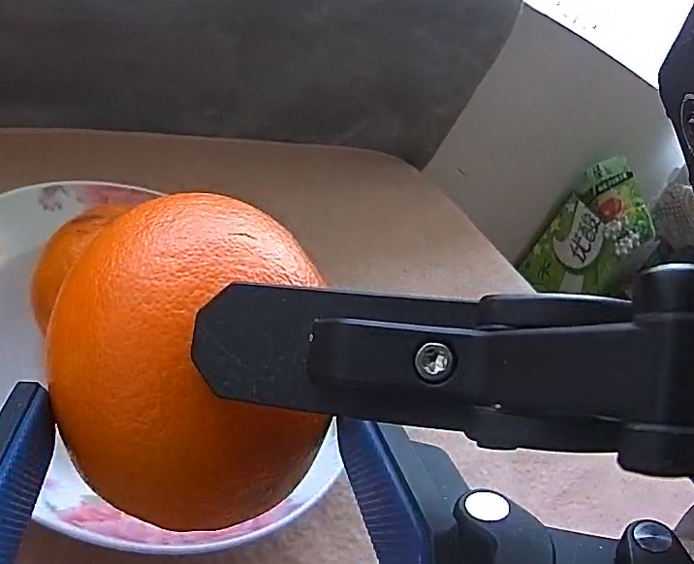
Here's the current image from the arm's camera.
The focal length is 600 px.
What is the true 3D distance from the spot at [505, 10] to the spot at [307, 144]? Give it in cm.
around 20.0 cm
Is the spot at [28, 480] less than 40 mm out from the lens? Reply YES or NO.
NO
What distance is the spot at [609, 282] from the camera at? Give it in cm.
around 76.1 cm
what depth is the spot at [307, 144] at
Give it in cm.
around 43.2 cm
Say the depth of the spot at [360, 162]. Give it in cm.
around 45.6 cm
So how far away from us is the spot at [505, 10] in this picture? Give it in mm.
around 436 mm
